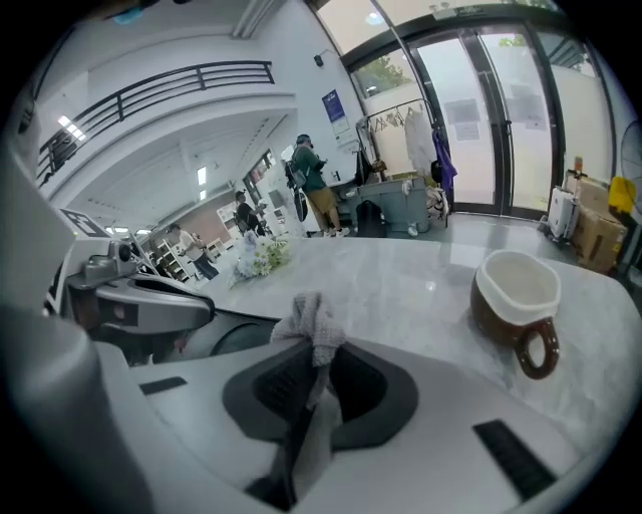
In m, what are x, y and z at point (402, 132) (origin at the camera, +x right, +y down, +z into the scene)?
(1.056, -1.738, 1.516)

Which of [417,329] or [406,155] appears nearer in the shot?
[417,329]

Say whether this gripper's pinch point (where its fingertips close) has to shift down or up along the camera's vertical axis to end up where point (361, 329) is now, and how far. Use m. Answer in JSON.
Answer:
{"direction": "down", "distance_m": 0.036}

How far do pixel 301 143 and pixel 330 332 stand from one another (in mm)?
2356

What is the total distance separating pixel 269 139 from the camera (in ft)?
9.457

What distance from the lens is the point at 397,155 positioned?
178.4 centimetres

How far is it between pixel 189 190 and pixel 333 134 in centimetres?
432.1

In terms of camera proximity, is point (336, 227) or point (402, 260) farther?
point (336, 227)

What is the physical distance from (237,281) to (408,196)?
1855 mm

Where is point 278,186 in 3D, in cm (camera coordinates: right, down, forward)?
(-100.7, -168.3, 308.2)

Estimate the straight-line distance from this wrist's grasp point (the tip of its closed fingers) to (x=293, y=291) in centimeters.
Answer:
20.8

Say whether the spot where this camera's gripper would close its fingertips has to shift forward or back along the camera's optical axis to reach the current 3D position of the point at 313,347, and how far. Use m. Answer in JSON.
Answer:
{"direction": "back", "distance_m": 0.024}

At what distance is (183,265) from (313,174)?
17.580 ft

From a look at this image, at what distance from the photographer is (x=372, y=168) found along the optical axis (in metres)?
1.908

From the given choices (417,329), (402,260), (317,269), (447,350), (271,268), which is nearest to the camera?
(447,350)

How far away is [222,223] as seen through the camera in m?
4.739

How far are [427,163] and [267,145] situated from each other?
3547 mm

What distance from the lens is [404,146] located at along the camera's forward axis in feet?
5.367

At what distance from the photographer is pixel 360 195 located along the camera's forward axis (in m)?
1.957

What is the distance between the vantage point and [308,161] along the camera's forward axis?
1690mm

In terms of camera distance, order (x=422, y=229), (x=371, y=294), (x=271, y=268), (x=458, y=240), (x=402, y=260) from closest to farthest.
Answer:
(x=371, y=294)
(x=402, y=260)
(x=271, y=268)
(x=458, y=240)
(x=422, y=229)

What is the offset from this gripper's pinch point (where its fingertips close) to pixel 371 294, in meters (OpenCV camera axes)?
(0.083, -0.001, 0.124)

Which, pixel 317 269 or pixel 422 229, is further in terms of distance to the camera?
pixel 422 229

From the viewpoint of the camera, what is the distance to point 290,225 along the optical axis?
12.191 feet

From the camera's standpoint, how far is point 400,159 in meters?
1.799

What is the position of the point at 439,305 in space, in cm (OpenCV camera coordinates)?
(15.3, 5.8, 16.7)

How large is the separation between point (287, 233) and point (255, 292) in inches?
157.64
